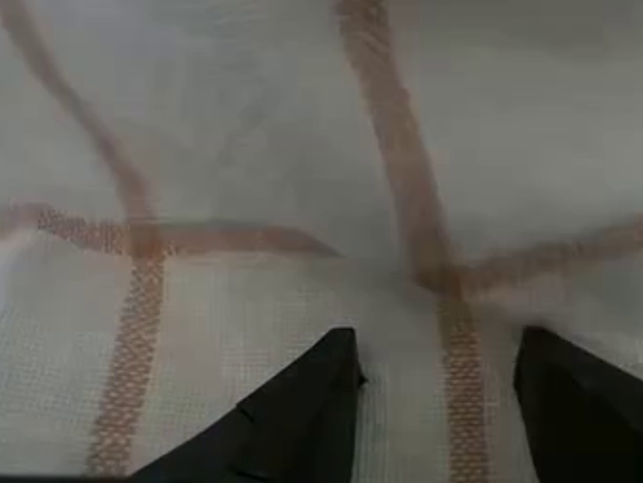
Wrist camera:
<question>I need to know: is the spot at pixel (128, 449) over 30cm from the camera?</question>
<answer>no</answer>
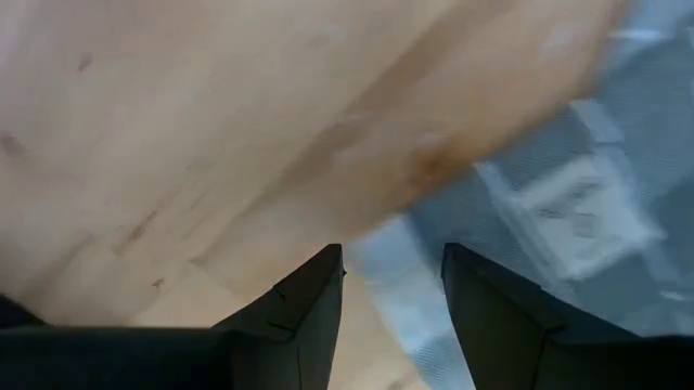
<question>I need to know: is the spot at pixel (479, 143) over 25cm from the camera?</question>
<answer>no</answer>
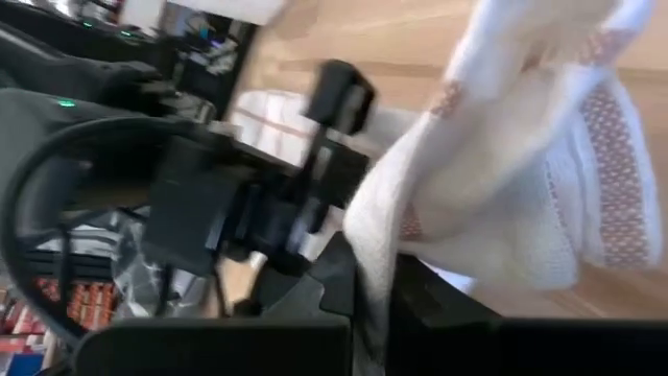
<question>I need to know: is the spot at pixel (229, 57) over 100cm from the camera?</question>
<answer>no</answer>
